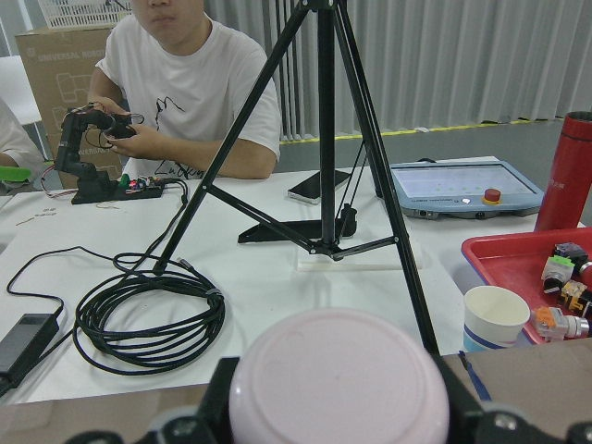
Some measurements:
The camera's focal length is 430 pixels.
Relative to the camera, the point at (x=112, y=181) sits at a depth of 101.7 centimeters.
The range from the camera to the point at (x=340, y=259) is 69.8 centimeters.
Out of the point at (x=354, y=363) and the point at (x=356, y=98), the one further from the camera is the point at (x=356, y=98).
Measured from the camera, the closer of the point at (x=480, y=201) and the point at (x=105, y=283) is the point at (x=105, y=283).
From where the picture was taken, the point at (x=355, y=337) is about 12.9 centimeters away.
